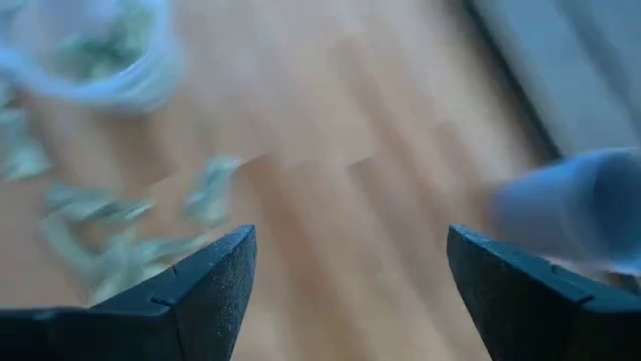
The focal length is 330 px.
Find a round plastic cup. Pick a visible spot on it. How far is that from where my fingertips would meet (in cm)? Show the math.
Where the fingertips would meet: pixel (354, 237), depth ≈ 10.9 cm
Round plastic cup: pixel (566, 211), depth ≈ 22.2 cm
Ahead = object depth − fingertip depth = 22.2 − 10.9 = 11.3 cm
Right of the fingertips ≈ 15.7 cm
Down from the fingertips ≈ 0.2 cm
Distance = √(ahead² + right² + down²) = √(11.3² + 15.7² + 0.2²) = 19.3 cm
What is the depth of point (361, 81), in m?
0.31
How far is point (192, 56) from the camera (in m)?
0.29
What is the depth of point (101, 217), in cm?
25.7
